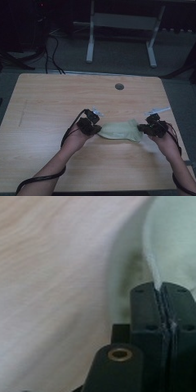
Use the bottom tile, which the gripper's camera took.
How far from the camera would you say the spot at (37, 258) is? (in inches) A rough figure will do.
It's about 6 inches away.
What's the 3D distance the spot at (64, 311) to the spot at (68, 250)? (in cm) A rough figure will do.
About 3 centimeters apart.
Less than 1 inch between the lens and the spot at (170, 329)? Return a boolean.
false
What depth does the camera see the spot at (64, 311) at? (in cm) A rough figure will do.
Around 15 centimeters.
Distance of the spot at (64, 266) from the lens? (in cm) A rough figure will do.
Roughly 16 centimeters.
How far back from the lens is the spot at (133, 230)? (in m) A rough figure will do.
Around 0.17 meters.
